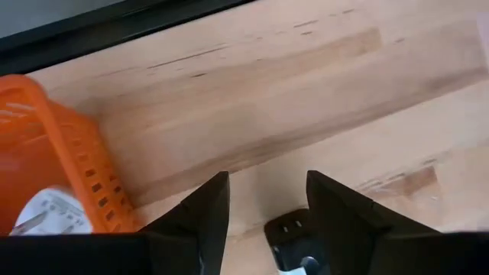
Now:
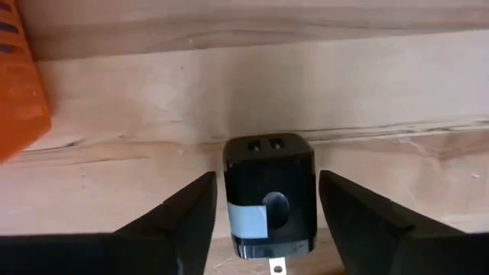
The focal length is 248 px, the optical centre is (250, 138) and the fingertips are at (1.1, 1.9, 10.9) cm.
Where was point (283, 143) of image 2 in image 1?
[301, 220]
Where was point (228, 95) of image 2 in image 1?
[256, 195]
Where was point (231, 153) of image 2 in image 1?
[273, 238]
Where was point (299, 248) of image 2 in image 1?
out of view
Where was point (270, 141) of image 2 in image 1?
[292, 221]
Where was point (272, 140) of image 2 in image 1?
[292, 220]
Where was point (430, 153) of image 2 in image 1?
[398, 192]
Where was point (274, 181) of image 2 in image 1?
[304, 250]
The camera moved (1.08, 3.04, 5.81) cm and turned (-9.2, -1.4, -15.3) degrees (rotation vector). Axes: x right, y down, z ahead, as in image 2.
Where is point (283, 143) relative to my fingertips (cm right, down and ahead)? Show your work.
In image 1: (301, 220)
Lens distortion: small
Corrected for the turn = (301, 220) rotated by (9.2, 1.4, 15.3) degrees = (288, 189)
Parallax in y = 189 − 143 = 46 px
Pixels from centre = 189 − 138 = 51 px
Depth = (focal length × move down − pixels from centre × move ahead) / parallax = (248 × 3.04 − 51 × 5.81) / 46 = (753.92 − 296.31) / 46 = 457.61 / 46 = 9.9 cm
Right of the camera = (x − centre x) × depth / focal length = (283 − 250) × 9.9 / 248 = 1.3 cm
Down from the camera = (y − centre y) × depth / focal length = (143 − 138) × 9.9 / 248 = 0.2 cm
Offset = (right, down, depth) − fingertips = (1.3, 0.2, 9.9) − (1.1, 1.9, 10.9) = (0.2, -1.7, -1.0) cm
Between the fingers? no
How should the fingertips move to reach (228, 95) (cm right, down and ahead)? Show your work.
In image 1: (256, 195)
Lens distortion: small
Corrected for the turn = (256, 195) rotated by (9.2, 1.4, 15.3) degrees = (252, 155)
Parallax in y = 155 − 95 = 60 px
Pixels from centre = 155 − 138 = 17 px
Depth = (focal length × move down − pixels from centre × move ahead) / parallax = (248 × 3.04 − 17 × 5.81) / 60 = (753.92 − 98.77) / 60 = 655.15 / 60 = 10.9 cm
Right of the camera = (x − centre x) × depth / focal length = (228 − 250) × 10.9 / 248 = -1.0 cm
Down from the camera = (y − centre y) × depth / focal length = (95 − 138) × 10.9 / 248 = -1.9 cm
Offset = (right, down, depth) − fingertips = (-1.0, -1.9, 10.9) − (1.1, 1.9, 10.9) = (-2.1, -3.8, 0.0) cm
Between the fingers? no
